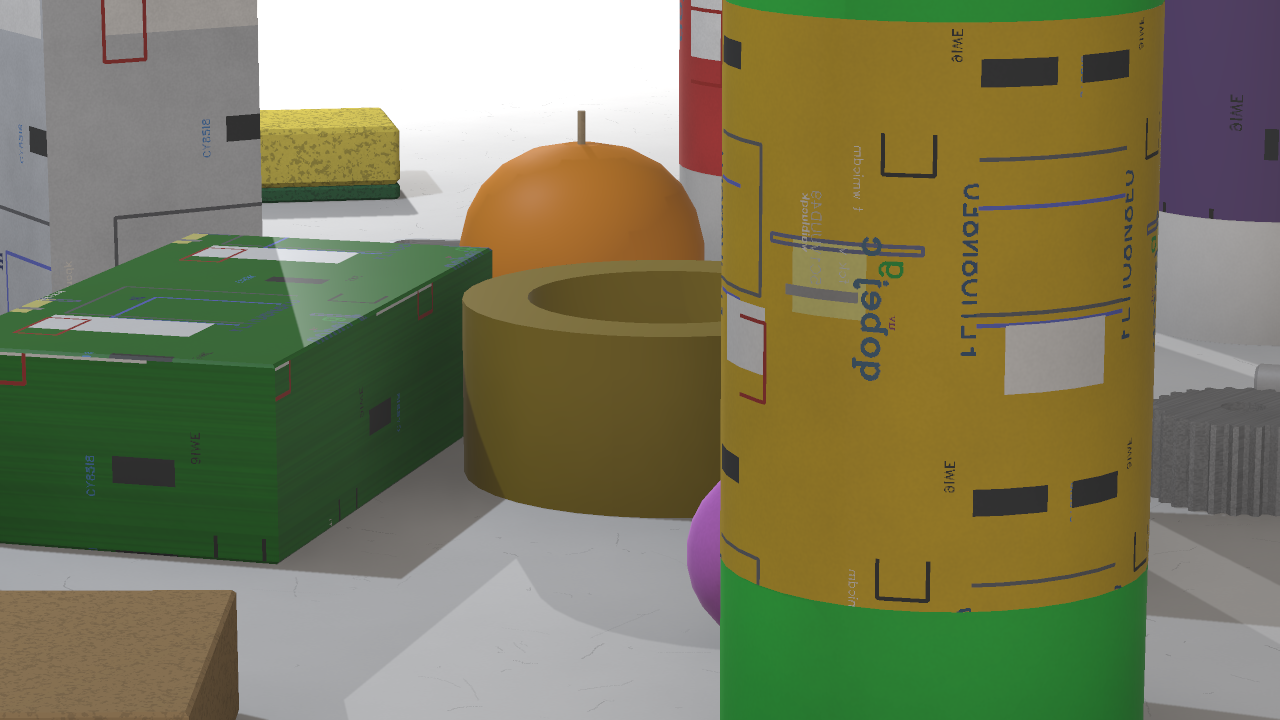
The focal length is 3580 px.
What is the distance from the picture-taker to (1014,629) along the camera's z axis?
2.298 feet

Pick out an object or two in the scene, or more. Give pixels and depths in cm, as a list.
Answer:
- gear [1217, 451]: 93.1 cm

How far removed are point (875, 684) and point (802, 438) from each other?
5.0cm

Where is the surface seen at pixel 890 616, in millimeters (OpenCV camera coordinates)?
(49, 50, 699)

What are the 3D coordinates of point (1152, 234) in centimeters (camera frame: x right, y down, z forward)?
(10.2, -2.5, 71.1)

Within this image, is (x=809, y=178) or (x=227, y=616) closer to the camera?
(x=809, y=178)

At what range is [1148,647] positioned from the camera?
815mm

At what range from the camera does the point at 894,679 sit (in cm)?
70.2

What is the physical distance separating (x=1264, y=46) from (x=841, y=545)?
476 millimetres

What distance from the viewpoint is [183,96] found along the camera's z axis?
3.613 ft

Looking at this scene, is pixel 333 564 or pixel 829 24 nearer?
pixel 829 24

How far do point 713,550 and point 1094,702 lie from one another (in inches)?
4.54

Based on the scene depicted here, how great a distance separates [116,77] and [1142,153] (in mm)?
467

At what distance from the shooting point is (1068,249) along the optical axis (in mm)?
689

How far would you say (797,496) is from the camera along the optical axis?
0.70m

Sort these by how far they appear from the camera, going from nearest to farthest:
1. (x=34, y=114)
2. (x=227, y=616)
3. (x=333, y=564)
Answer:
(x=227, y=616) < (x=333, y=564) < (x=34, y=114)

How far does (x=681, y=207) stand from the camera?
109.1 cm

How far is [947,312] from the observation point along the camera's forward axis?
0.69 m
